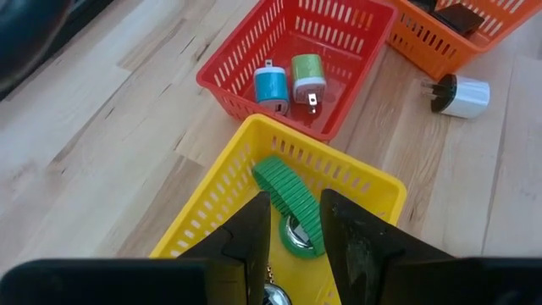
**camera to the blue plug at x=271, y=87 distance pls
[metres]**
0.233 m

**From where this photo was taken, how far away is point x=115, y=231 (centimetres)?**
21.4 cm

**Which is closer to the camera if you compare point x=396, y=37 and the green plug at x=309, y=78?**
the green plug at x=309, y=78

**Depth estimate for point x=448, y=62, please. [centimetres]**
24.4 cm

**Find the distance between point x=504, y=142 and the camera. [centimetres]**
24.2 cm

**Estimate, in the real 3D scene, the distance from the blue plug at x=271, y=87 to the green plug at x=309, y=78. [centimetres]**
3.4 cm

